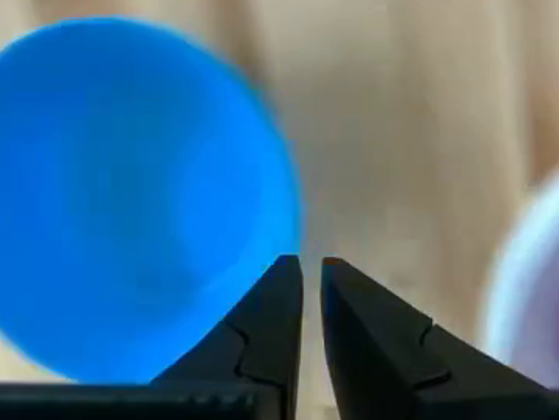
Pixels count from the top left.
What is the distance between the camera and point (227, 278) in meters? Just the number. -> 0.201
How far away from the viewer does point (396, 43) sit in meters? Just the number. -> 0.182
Can you tell me whether point (24, 378) or point (479, 311) is closer to the camera? -> point (479, 311)
Tell me the distance between the camera and point (511, 32). Give it in meters. Just the number. -> 0.177
